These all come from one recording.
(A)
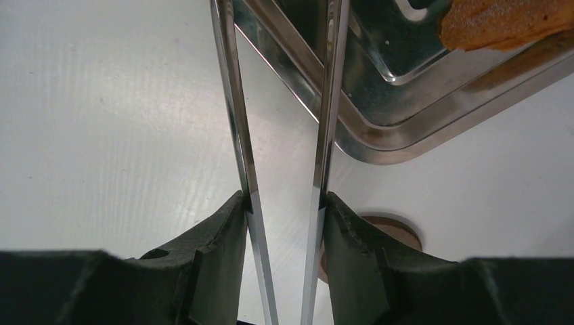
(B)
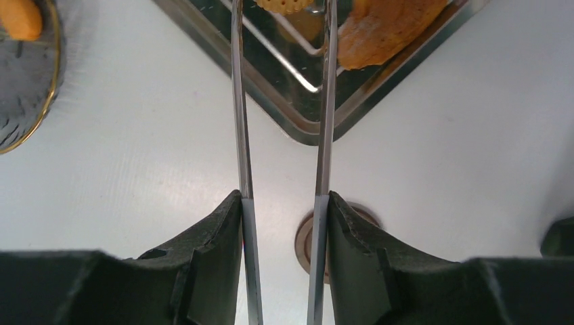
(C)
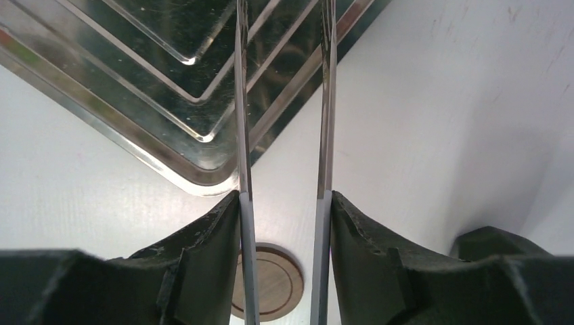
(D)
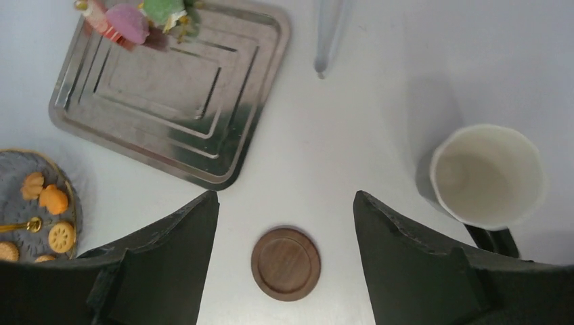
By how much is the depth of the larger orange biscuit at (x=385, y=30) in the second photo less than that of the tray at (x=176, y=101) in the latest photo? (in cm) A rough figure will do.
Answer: 20 centimeters
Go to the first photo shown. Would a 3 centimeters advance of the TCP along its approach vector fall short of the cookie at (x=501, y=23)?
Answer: Yes
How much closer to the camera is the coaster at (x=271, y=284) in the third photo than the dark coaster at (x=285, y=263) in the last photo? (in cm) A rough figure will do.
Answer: 7 centimeters
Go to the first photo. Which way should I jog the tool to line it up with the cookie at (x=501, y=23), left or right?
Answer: Right
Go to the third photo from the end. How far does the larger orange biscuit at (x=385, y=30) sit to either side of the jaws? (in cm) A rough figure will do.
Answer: Right: 8 centimeters
